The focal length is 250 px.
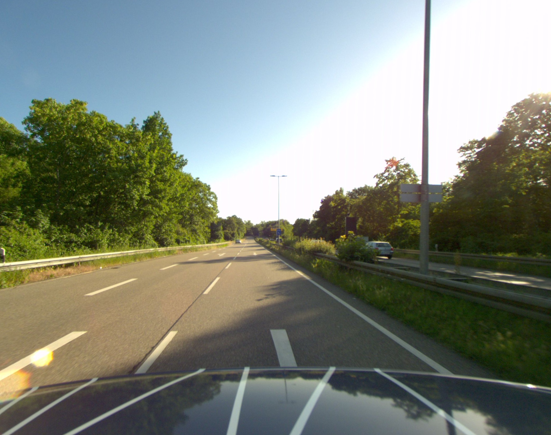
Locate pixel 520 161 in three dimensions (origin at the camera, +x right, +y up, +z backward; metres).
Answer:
(24.36, 5.41, -29.40)

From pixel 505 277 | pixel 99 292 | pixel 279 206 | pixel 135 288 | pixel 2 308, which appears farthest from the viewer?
pixel 279 206

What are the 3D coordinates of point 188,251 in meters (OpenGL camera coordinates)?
(-10.36, -4.05, -28.43)

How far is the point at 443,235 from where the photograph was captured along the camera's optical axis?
25048mm

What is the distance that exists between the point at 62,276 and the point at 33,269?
1152 mm

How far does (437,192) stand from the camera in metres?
6.37

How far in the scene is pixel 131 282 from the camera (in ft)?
29.9

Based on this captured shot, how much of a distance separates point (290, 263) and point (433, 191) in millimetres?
10536

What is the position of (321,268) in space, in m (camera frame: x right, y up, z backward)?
(1.90, -2.26, -11.24)

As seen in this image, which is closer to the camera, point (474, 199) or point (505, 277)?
point (505, 277)

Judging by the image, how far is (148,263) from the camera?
16.3m

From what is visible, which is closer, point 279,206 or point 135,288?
point 135,288

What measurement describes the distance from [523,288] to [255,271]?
32.4 feet

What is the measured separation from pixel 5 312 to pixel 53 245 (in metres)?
10.7

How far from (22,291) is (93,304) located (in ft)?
13.0

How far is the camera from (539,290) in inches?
372

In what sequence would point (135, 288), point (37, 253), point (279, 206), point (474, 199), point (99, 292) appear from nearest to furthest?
point (99, 292) < point (135, 288) < point (37, 253) < point (474, 199) < point (279, 206)

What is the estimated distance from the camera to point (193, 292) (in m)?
7.64

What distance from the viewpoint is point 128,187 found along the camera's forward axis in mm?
18966

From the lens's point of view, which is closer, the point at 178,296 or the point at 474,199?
the point at 178,296

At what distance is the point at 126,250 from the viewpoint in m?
17.6

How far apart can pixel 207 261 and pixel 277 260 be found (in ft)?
16.6

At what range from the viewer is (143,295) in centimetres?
712
